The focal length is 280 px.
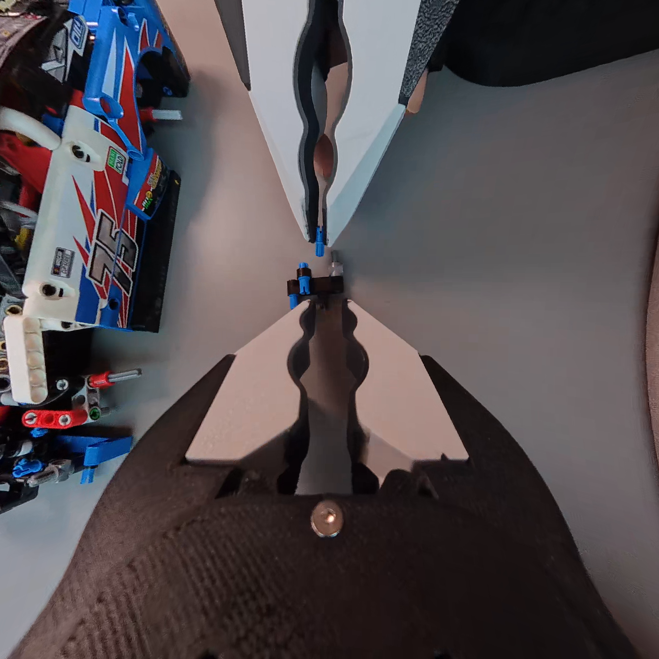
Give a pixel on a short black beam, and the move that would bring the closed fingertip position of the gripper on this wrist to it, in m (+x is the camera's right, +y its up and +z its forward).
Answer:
[315,284], offset (-0.007, 0.010, -0.002)

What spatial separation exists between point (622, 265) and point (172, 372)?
25.6 cm

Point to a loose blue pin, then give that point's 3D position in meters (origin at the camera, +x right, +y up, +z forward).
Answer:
(319, 243), at (-0.005, 0.045, 0.144)

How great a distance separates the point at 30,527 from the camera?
14.6 centimetres

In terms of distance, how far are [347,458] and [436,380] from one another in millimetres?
82

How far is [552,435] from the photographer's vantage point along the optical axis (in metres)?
0.14

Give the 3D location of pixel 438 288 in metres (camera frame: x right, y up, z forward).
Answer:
(0.061, 0.023, 0.155)

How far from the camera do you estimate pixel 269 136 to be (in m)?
0.12

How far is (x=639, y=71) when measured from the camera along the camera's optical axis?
16.7 centimetres

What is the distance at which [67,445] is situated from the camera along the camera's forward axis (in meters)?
0.14

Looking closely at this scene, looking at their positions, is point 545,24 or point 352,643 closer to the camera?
point 352,643

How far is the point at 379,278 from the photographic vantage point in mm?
158

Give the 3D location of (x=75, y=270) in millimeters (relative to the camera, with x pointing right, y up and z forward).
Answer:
(-112, 26, 122)

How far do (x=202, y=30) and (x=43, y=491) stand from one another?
0.971ft

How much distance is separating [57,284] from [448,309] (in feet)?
0.61

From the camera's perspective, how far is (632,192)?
0.16 metres

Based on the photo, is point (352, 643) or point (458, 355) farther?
point (458, 355)

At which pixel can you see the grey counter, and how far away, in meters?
(499,249), 0.157 meters

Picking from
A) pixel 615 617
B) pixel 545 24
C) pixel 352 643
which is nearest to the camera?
pixel 352 643

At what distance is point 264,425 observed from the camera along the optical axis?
71 mm
